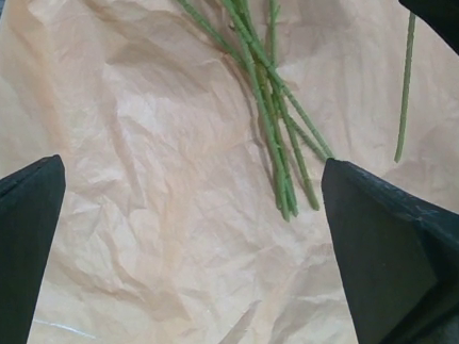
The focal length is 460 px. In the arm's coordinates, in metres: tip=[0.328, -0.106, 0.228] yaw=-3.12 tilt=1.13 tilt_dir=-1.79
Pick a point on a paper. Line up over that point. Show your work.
Paper: at (190, 279)
Where the gripper would land: (65, 190)
Error right in the picture ≈ 0.101 m
Error up in the picture ≈ -0.068 m
Picture right, in the arm's axes = (cos(yaw), sin(yaw)) = (cos(-3.12), sin(-3.12)) = (-1.000, -0.022)
Picture up, in the arm's axes = (-sin(yaw), cos(yaw)) = (0.022, -1.000)
Move = error right × picture right + error up × picture up = 0.101 × (-1.000, -0.022) + (-0.068) × (0.022, -1.000) = (-0.102, 0.066) m
Goal = tip + move = (0.328, -0.106) + (-0.102, 0.066) = (0.226, -0.040) m
Length of the move = √((-0.102)² + 0.066²) = 0.121 m
Lined up already (within 0.02 m)? 0.121 ≥ 0.02, so no
